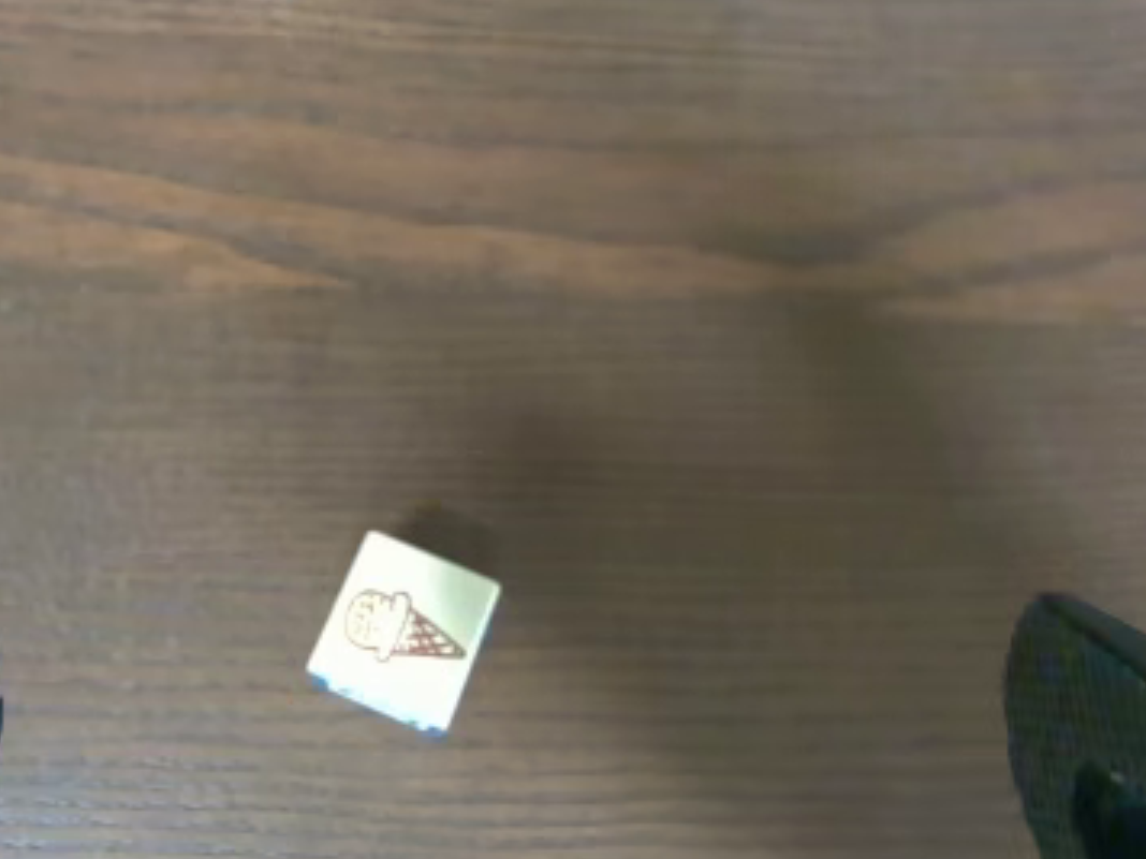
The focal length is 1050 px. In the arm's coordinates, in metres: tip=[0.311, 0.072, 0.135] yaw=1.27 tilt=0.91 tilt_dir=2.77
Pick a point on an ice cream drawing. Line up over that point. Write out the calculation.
Ice cream drawing: at (387, 628)
Going straight down, the gripper lands at: (428, 775)
Gap right in the picture ≈ -0.010 m
Gap up in the picture ≈ 0.025 m
Picture right, in the arm's axes = (cos(yaw), sin(yaw)) = (cos(1.27), sin(1.27)) = (0.296, 0.955)
Picture up, in the arm's axes = (-sin(yaw), cos(yaw)) = (-0.955, 0.296)
Move = gap right × picture right + gap up × picture up = -0.010 × (0.296, 0.955) + 0.025 × (-0.955, 0.296) = (-0.027, -0.002) m
Target = tip + move = (0.311, 0.072) + (-0.027, -0.002) = (0.284, 0.070) m
Distance to move = √((-0.027)² + (-0.002)²) = 0.027 m
Already lined up (within 0.02 m)? 0.027 ≥ 0.02, so no
